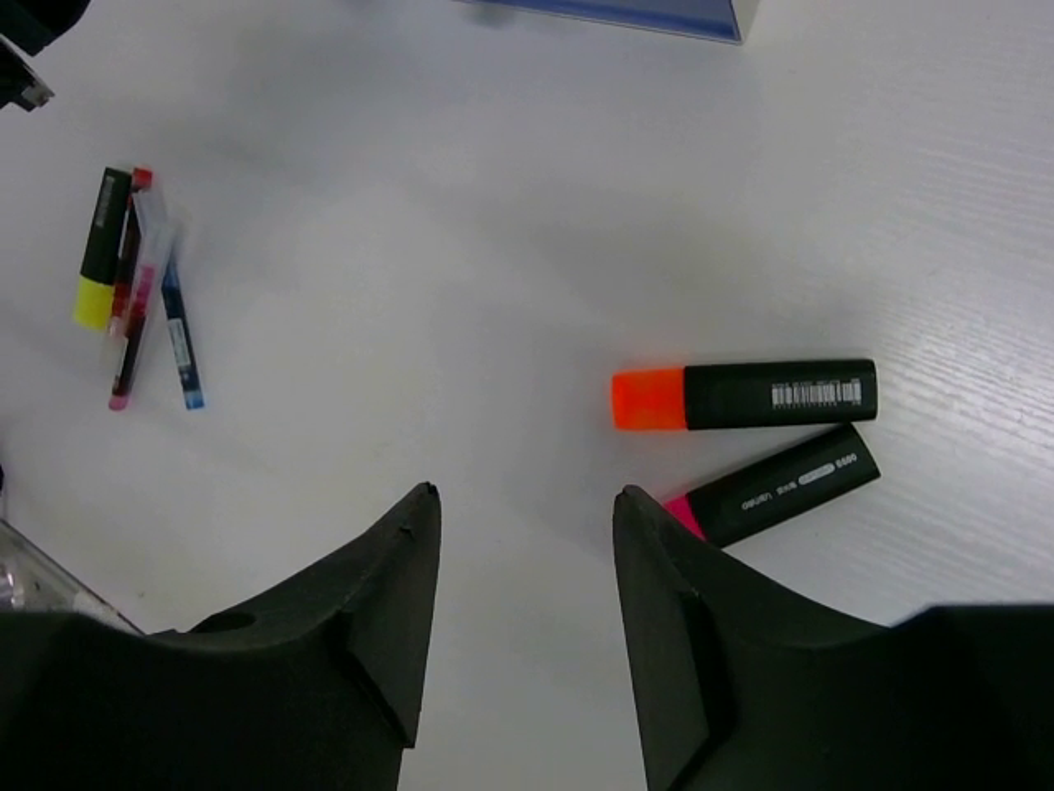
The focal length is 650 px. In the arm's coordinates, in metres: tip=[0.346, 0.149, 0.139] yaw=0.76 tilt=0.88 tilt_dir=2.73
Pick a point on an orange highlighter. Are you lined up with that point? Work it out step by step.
Orange highlighter: pixel (741, 396)
Spot straight below the gripper: (671, 434)
Error right in the image: about 0.029 m
Error up in the image: about 0.018 m
Image right, in the arm's axes = (cos(yaw), sin(yaw)) = (cos(0.76), sin(0.76)) = (0.725, 0.689)
Image up, in the arm's axes = (-sin(yaw), cos(yaw)) = (-0.689, 0.725)
Move = error right * image right + error up * image up = 0.029 * (0.725, 0.689) + 0.018 * (-0.689, 0.725) = (0.009, 0.033) m
Goal = tip + move = (0.346, 0.149) + (0.009, 0.033) = (0.355, 0.182) m
Length of the move = sqrt(0.009^2 + 0.033^2) = 0.034 m
Lined up (within 0.02 m)? 0.034 >= 0.02, so no
